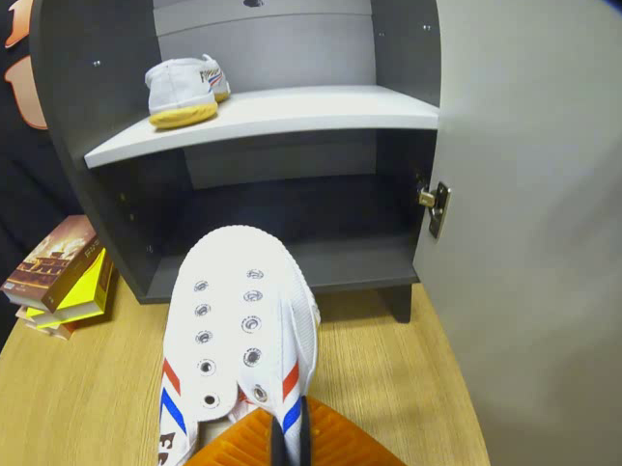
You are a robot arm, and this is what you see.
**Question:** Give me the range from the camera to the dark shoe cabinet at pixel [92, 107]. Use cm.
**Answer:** 24.6

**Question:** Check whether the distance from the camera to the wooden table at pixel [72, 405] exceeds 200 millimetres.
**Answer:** Yes

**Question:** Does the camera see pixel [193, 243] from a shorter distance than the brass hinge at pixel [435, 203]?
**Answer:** No

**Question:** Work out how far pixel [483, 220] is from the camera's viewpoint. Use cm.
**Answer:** 21.2

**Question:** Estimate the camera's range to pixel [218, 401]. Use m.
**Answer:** 0.112

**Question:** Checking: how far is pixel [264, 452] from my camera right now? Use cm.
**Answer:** 8.3

